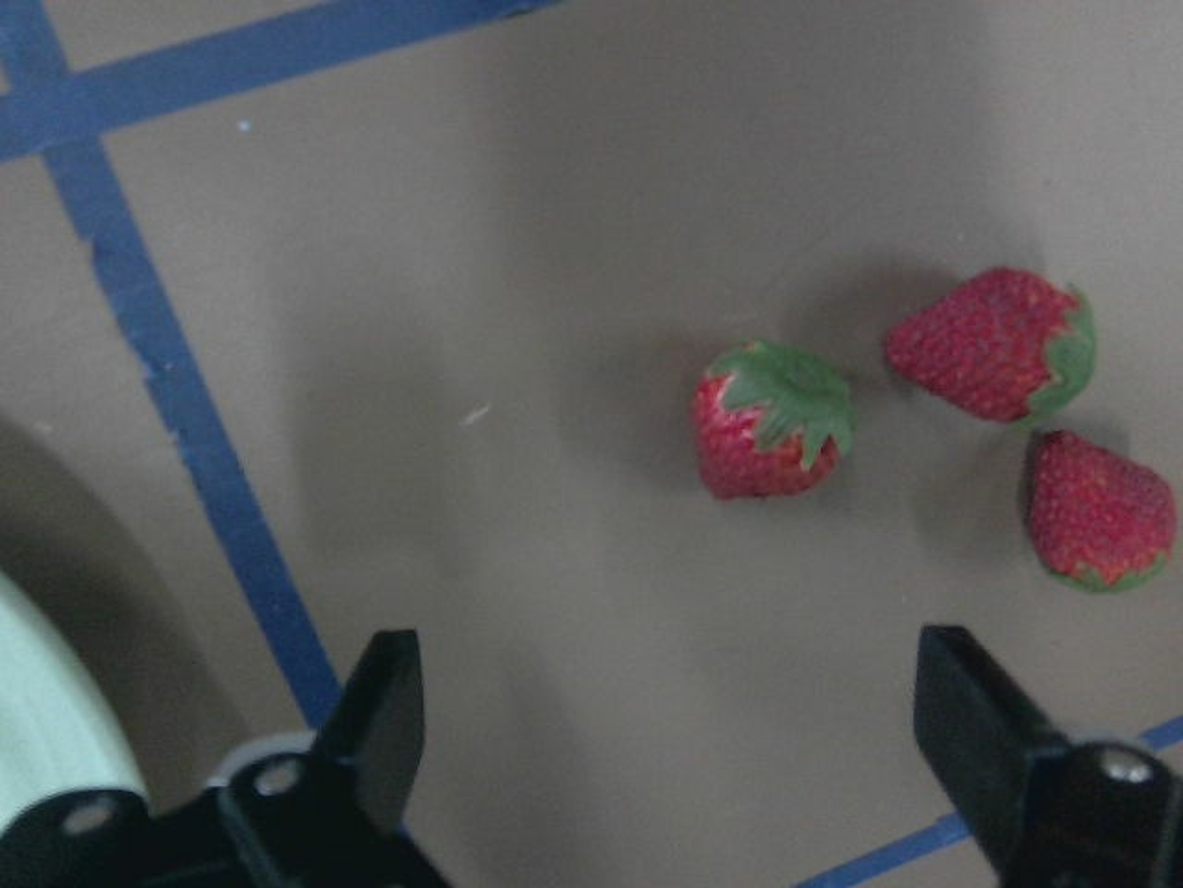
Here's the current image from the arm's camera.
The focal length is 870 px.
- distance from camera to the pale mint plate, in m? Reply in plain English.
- In camera coordinates, the pale mint plate has a depth of 0.162 metres.
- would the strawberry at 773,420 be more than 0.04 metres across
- No.
